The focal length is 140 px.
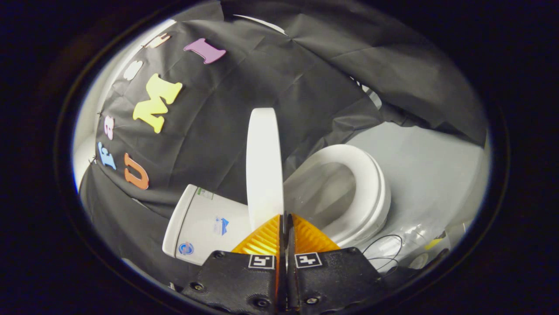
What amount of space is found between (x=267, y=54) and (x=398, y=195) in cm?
111.1

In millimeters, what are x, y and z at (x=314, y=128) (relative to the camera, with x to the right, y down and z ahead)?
(218, -247, 952)

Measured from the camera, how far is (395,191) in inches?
17.98

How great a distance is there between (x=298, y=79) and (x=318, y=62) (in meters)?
0.19

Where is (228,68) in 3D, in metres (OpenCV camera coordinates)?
(-0.343, -0.649, 0.647)

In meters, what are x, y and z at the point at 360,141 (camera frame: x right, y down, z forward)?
(0.520, -0.132, 0.839)

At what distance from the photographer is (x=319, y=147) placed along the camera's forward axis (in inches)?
40.57

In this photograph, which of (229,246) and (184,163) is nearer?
(229,246)

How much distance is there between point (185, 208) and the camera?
14.60 inches

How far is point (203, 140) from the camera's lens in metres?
0.82

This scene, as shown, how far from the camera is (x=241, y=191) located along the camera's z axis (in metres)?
1.10

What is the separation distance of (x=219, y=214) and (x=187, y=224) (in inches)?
6.01

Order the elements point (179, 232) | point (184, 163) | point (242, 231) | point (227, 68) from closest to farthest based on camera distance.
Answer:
point (179, 232) → point (242, 231) → point (227, 68) → point (184, 163)

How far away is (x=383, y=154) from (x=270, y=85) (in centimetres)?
82.4

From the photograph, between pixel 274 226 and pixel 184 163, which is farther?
pixel 184 163

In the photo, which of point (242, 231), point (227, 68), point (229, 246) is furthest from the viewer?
point (227, 68)

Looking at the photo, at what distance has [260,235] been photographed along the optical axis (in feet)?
0.33

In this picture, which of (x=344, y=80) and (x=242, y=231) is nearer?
(x=242, y=231)

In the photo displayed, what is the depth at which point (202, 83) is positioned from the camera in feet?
2.10

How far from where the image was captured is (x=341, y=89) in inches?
29.84

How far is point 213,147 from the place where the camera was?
2.838 ft

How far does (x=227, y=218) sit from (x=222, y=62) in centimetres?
98.3

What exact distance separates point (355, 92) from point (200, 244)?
119.4 centimetres
